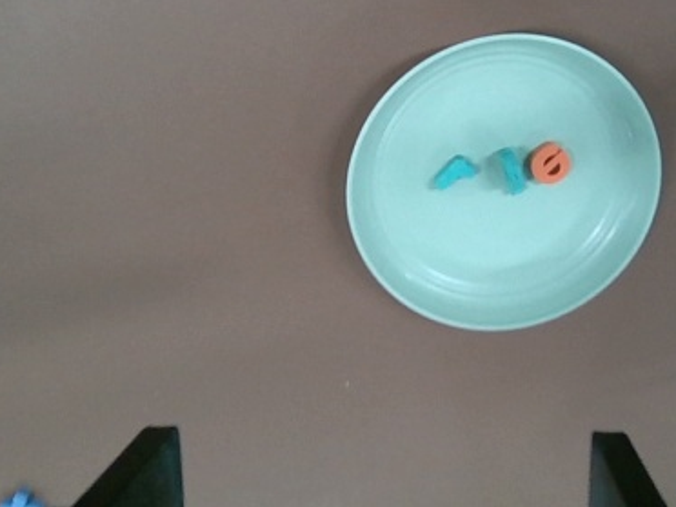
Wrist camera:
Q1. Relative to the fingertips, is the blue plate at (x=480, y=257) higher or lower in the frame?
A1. Higher.

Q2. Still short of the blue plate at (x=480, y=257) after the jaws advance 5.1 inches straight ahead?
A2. Yes.

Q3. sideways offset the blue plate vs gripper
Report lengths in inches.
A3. right by 1.7

